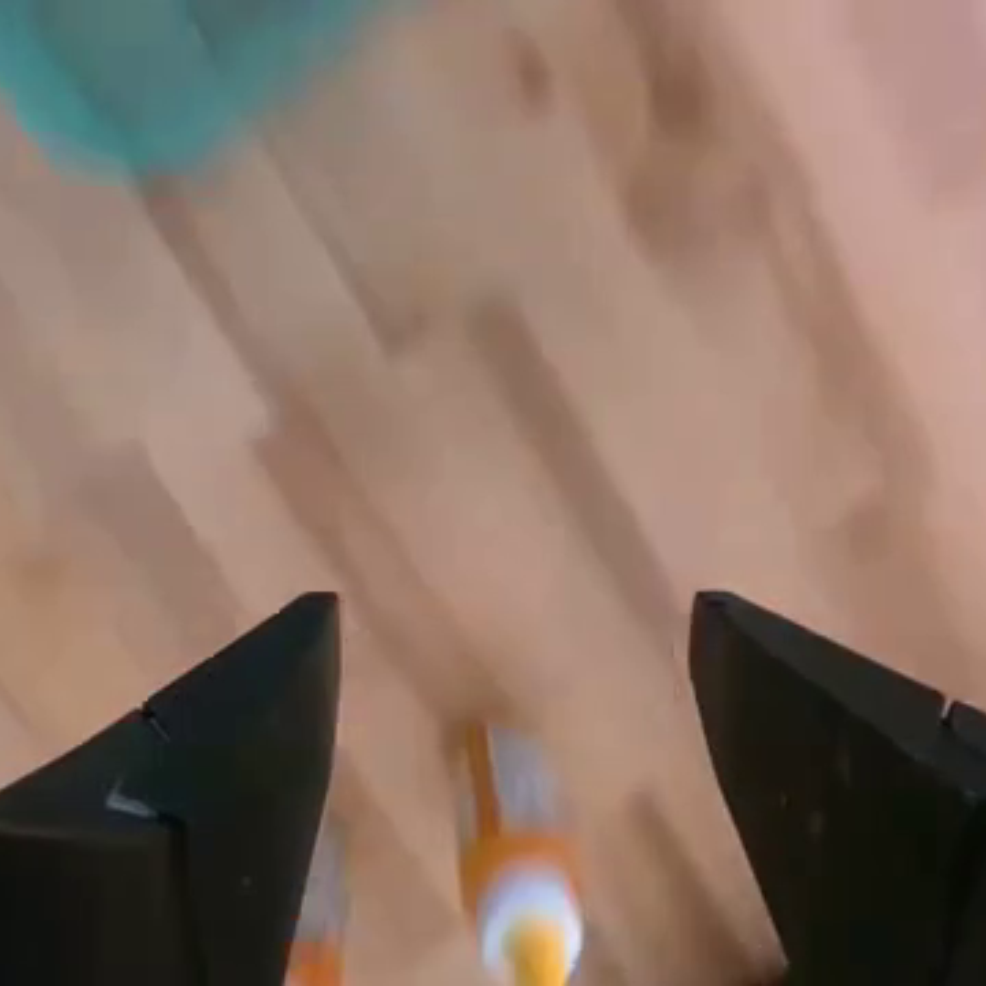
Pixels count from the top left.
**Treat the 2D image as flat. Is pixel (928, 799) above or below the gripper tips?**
Pixel (928, 799) appears below the gripper tips in the 2D image.

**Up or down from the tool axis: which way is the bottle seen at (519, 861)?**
Move the gripper down.

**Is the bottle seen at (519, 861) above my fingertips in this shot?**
No.

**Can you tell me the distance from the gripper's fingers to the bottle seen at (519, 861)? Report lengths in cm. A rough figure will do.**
About 16 centimetres from the bottle seen at (519, 861).

